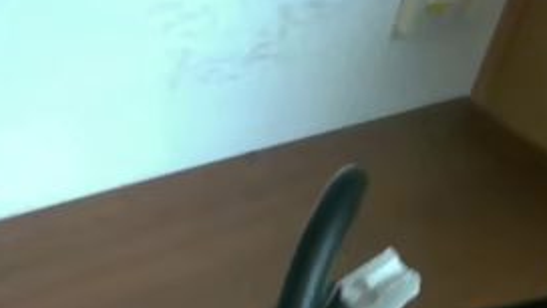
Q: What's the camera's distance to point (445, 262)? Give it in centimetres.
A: Close to 73.0 cm.
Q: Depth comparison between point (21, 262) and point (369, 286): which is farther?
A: Point (21, 262) sits farther back.
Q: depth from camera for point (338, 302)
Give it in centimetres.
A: The depth is 26.0 cm.
